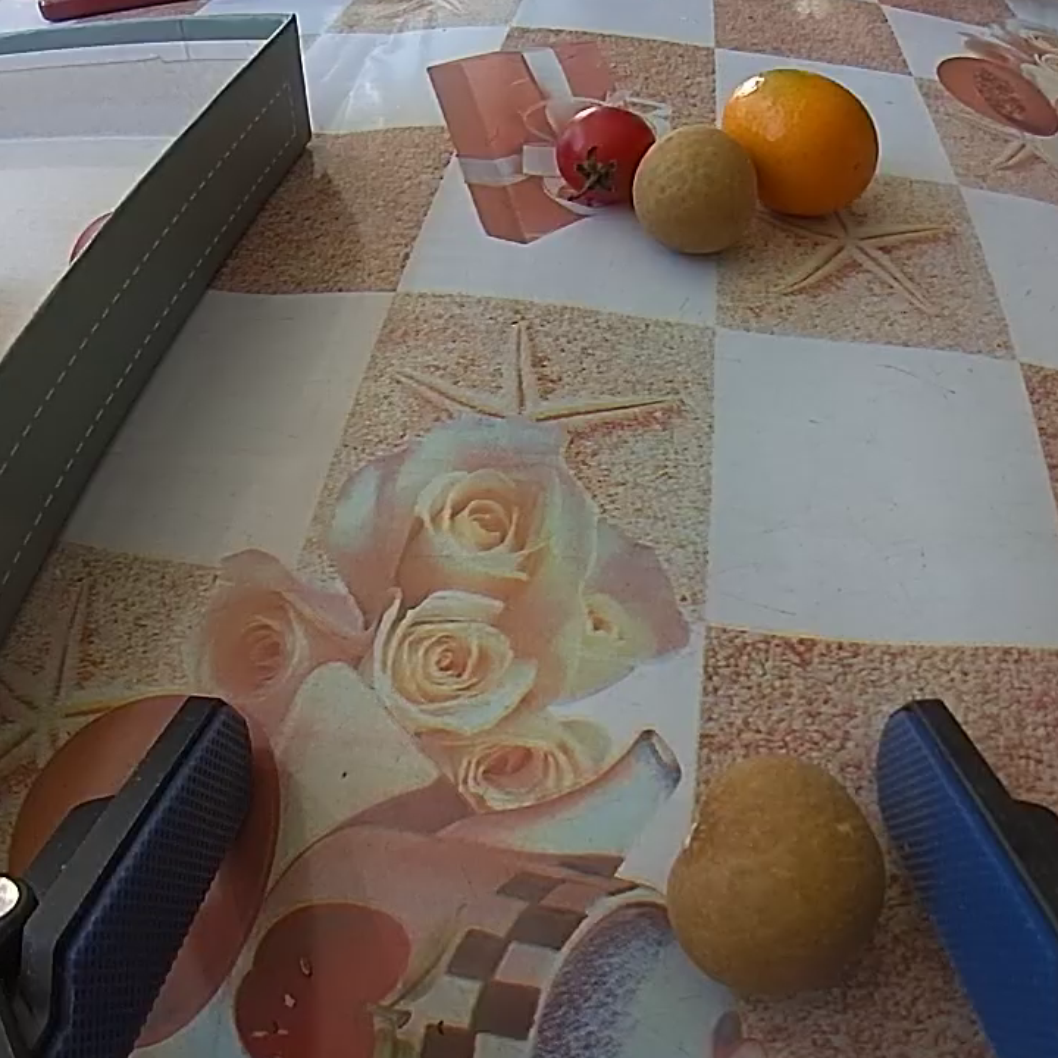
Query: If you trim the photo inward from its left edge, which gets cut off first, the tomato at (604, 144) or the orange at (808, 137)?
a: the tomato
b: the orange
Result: a
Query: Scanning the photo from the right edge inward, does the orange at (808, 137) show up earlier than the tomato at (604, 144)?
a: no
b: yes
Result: b
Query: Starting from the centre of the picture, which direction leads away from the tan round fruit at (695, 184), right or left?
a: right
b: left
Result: b
